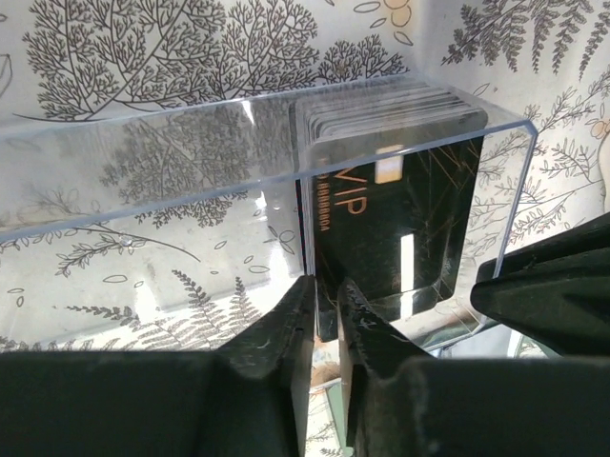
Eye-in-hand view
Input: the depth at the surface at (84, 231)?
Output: About 15.6 centimeters.
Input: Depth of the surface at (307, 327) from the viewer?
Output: About 10.0 centimeters.
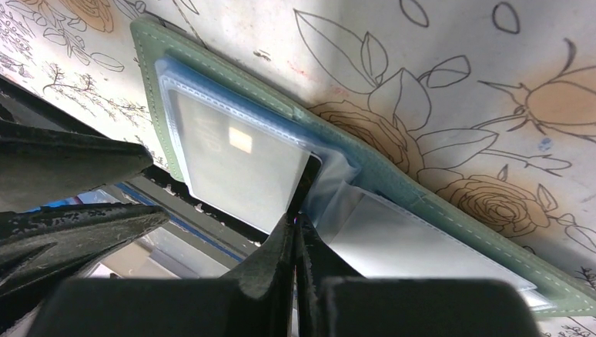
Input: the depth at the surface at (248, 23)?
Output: About 8.6 centimeters.
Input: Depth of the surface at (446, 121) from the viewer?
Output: About 7.8 centimeters.
